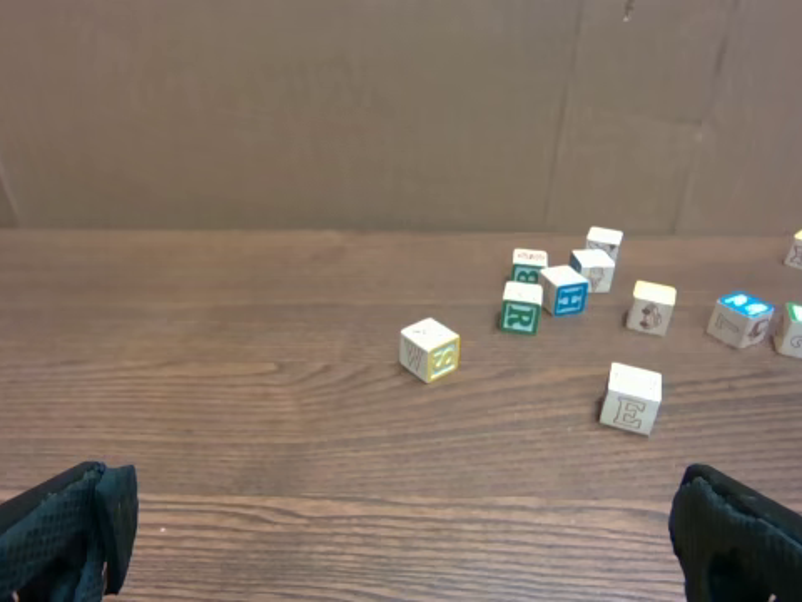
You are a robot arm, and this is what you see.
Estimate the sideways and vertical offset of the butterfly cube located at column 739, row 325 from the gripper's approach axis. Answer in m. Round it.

Right by 0.27m and down by 0.13m

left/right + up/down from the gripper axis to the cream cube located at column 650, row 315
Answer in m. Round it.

Right by 0.21m and down by 0.13m

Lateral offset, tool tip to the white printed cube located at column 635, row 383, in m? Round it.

Right by 0.16m

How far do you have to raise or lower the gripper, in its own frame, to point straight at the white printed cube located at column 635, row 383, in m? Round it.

Down by 0.12m

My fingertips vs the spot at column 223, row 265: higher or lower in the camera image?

Lower

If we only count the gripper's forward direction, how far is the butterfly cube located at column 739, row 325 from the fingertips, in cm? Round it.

About 29cm

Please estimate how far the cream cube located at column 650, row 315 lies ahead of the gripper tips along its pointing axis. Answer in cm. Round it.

About 31cm

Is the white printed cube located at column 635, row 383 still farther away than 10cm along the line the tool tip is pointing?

Yep

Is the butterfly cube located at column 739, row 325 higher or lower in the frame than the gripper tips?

Higher

